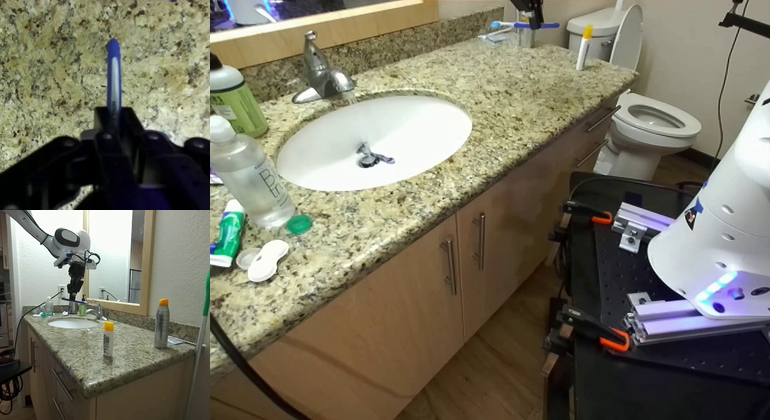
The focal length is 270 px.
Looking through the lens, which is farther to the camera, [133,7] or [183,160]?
[133,7]

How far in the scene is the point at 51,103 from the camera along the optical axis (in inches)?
13.52

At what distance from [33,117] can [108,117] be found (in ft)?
0.702

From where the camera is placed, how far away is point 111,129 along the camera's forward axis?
0.140 metres

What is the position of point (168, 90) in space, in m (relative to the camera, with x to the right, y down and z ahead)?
(0.075, -0.017, 0.335)

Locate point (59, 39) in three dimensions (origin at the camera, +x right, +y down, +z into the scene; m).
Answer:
(-0.058, -0.083, 0.335)

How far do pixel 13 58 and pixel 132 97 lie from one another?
0.161 metres

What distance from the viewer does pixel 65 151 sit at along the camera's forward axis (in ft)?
0.371

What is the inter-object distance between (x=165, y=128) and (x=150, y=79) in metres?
0.062

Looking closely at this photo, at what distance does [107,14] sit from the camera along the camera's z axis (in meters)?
0.329

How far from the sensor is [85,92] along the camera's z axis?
34.0cm

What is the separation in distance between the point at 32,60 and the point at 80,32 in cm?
7.1

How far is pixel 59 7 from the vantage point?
13.05 inches

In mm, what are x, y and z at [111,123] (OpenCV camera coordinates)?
(3, 10, 147)

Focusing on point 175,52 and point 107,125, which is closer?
point 107,125

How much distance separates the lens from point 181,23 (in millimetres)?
327

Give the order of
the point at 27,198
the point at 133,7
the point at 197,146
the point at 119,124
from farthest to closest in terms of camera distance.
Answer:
the point at 133,7, the point at 119,124, the point at 197,146, the point at 27,198

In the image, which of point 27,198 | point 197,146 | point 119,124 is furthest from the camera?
point 119,124

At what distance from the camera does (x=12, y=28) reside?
33.7 cm

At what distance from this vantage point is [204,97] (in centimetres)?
33.3

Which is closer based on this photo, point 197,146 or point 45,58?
point 197,146

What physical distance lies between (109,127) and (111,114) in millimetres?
18

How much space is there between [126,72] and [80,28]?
0.079 metres
